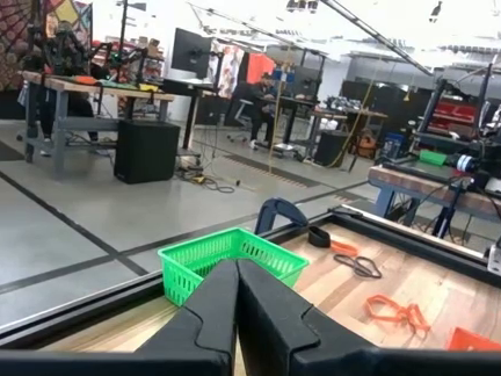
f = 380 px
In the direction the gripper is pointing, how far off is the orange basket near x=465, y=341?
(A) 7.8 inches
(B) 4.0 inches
A
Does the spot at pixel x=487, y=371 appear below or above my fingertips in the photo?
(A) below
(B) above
A
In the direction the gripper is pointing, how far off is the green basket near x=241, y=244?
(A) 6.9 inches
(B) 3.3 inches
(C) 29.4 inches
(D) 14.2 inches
D
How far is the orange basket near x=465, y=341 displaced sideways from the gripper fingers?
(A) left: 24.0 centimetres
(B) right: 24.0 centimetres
B
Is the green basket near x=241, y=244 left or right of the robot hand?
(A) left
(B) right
B
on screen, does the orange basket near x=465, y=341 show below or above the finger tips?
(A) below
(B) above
A
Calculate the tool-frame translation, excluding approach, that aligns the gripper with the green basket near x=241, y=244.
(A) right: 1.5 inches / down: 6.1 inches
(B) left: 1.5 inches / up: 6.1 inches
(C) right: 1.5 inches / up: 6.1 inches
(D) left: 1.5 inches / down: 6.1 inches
A
